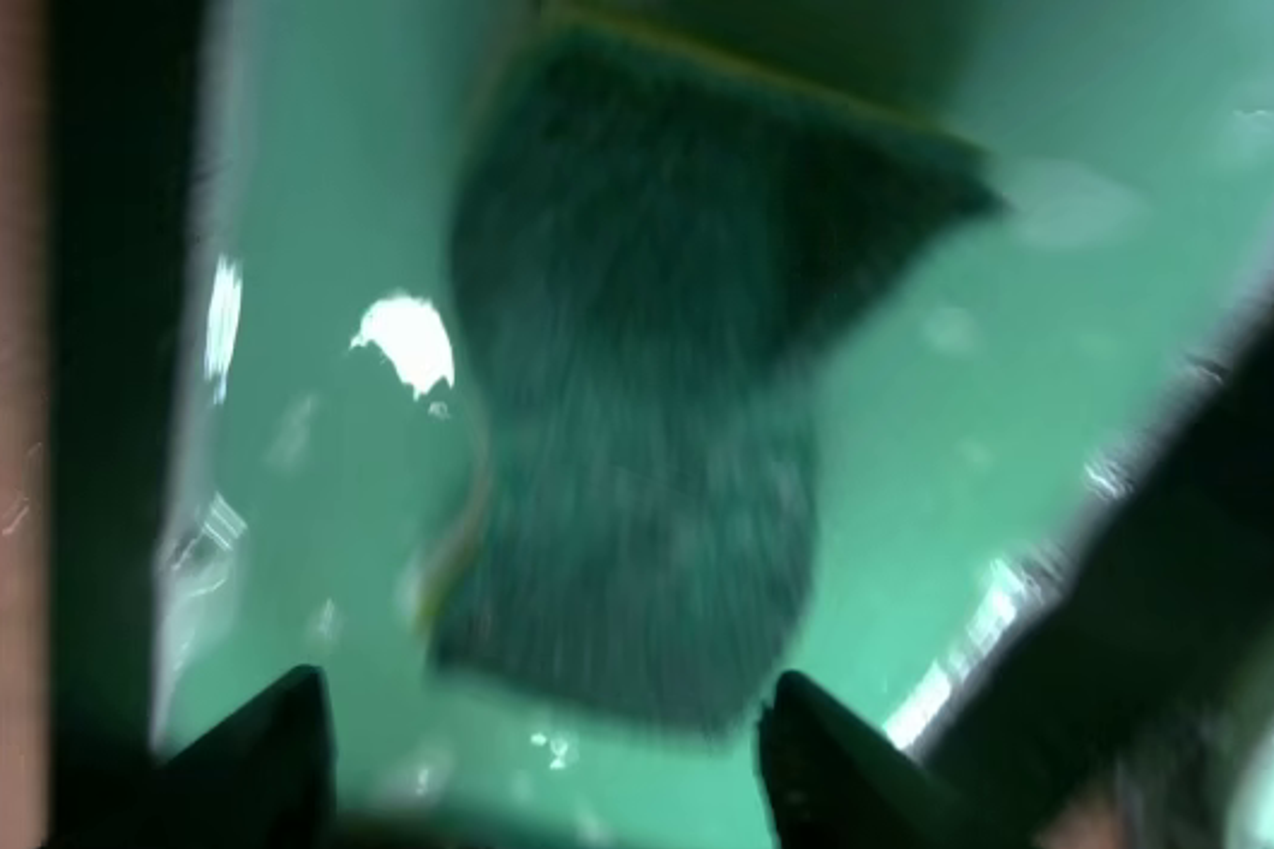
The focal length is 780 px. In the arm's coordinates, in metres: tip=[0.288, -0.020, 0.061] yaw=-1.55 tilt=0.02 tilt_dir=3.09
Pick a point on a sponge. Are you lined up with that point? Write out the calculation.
Sponge: pixel (640, 412)
Where the gripper would land: (540, 518)
Gap right in the picture: about 0.015 m
Gap up in the picture: about 0.019 m
Picture right, in the arm's axes = (cos(yaw), sin(yaw)) = (cos(-1.55), sin(-1.55)) = (0.021, -1.000)
Picture up, in the arm's axes = (-sin(yaw), cos(yaw)) = (1.000, 0.021)
Move = gap right * picture right + gap up * picture up = 0.015 * (0.021, -1.000) + 0.019 * (1.000, 0.021) = (0.019, -0.015) m
Goal = tip + move = (0.288, -0.020) + (0.019, -0.015) = (0.307, -0.035) m
Distance to move = sqrt(0.019^2 + (-0.015)^2) = 0.024 m
Lined up (within 0.02 m)? 0.024 >= 0.02, so no
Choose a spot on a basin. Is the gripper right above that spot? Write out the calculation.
Basin: pixel (977, 337)
Where the gripper would land: (540, 518)
Gap right in the picture: about 0.078 m
Gap up in the picture: about 0.025 m
Picture right, in the arm's axes = (cos(yaw), sin(yaw)) = (cos(-1.55), sin(-1.55)) = (0.021, -1.000)
Picture up, in the arm's axes = (-sin(yaw), cos(yaw)) = (1.000, 0.021)
Move = gap right * picture right + gap up * picture up = 0.078 * (0.021, -1.000) + 0.025 * (1.000, 0.021) = (0.027, -0.077) m
Goal = tip + move = (0.288, -0.020) + (0.027, -0.077) = (0.315, -0.097) m
Distance to move = sqrt(0.027^2 + (-0.077)^2) = 0.082 m
Lined up (within 0.02 m)? 0.082 >= 0.02, so no
